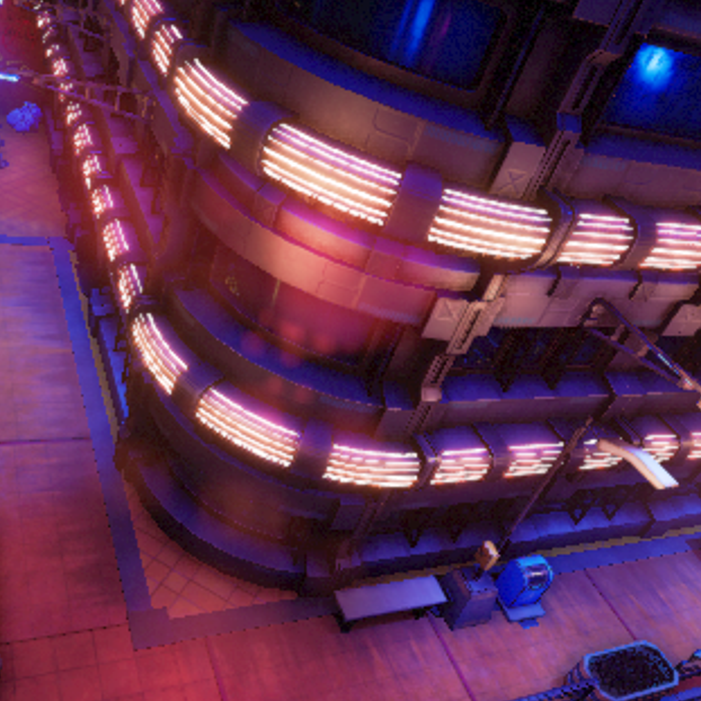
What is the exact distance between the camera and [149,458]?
1547cm

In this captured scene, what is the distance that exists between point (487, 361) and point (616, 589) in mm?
8341

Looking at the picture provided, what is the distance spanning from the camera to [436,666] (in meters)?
14.9

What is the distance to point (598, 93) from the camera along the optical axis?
10558 mm

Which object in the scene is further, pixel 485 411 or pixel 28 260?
pixel 28 260

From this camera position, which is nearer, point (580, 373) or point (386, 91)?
point (386, 91)

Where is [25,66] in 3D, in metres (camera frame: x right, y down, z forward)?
(-13.12, -11.39, 28.19)

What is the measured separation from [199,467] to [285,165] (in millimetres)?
6649

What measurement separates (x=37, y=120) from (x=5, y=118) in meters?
1.30

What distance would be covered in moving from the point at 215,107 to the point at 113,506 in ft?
30.2

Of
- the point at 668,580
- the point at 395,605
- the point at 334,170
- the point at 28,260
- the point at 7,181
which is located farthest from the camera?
the point at 7,181

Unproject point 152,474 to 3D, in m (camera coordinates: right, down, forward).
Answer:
(-4.41, 2.75, 15.46)

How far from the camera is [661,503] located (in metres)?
20.5

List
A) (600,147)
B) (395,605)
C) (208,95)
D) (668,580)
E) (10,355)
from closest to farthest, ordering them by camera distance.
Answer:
(208,95), (600,147), (395,605), (10,355), (668,580)

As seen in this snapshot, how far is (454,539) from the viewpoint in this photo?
16888 millimetres

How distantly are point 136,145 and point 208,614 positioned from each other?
35.6 ft

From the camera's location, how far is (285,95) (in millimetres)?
9975

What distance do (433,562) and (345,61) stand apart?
11.4 metres

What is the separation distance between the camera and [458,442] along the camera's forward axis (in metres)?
13.3

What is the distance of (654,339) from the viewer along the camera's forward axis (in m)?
15.2

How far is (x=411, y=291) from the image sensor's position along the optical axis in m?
11.0

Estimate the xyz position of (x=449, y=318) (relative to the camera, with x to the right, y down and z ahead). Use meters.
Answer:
(1.46, -0.46, 11.24)

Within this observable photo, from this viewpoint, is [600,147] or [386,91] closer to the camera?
[386,91]
